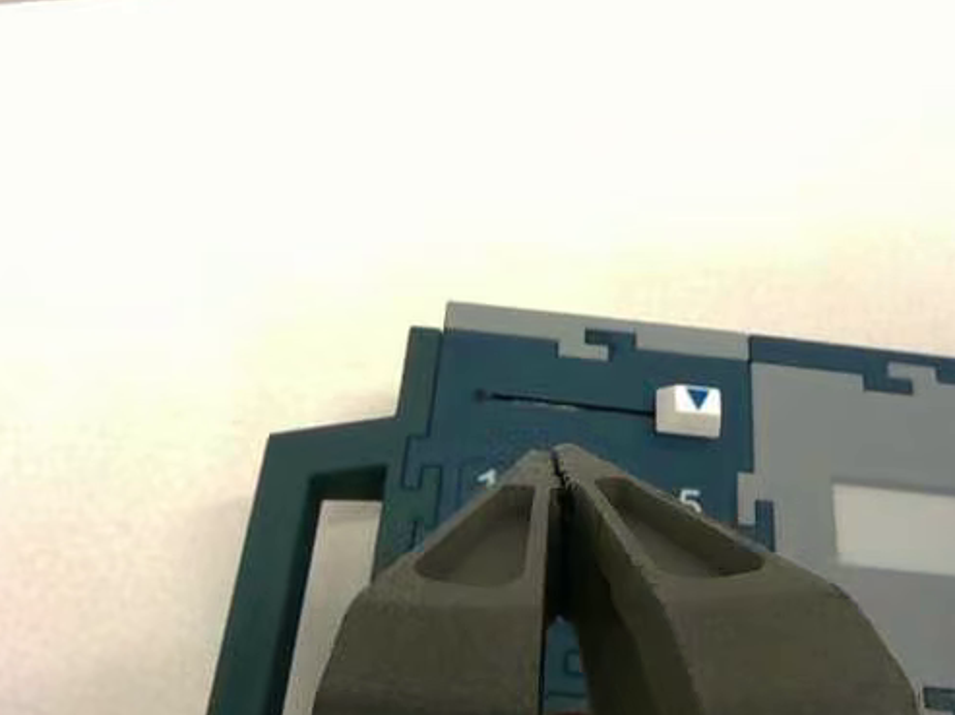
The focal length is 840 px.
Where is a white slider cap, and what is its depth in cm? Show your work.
Location: (688, 409)
Edges: (655, 411), (721, 411)
Size in pixels = 721 - 655 = 66 px
Actual size ≈ 1.9 cm
Distance from the camera = focal length × actual size / size in pixels = 840 × 1.9 / 66 = 24.2 cm
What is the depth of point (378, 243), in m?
0.384
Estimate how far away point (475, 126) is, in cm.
41.6
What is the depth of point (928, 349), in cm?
37.5
